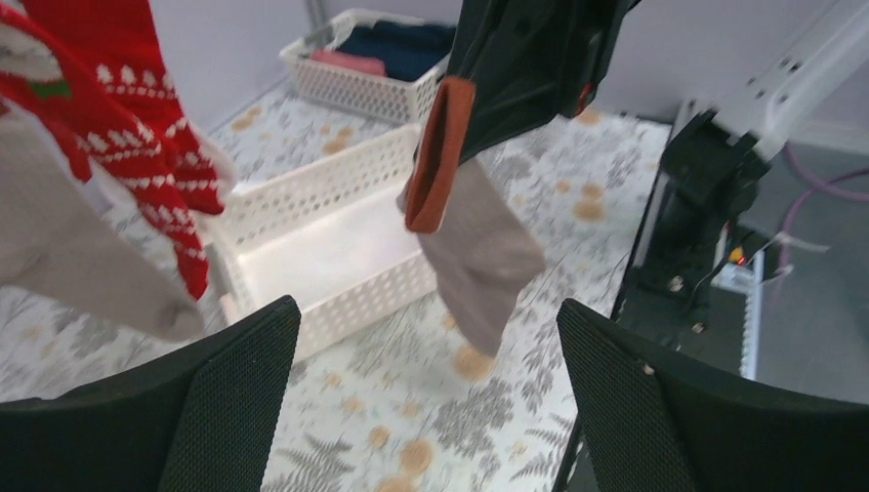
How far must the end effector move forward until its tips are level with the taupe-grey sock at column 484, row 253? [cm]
8.8 cm
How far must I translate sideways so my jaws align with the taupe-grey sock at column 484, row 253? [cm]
3.1 cm right
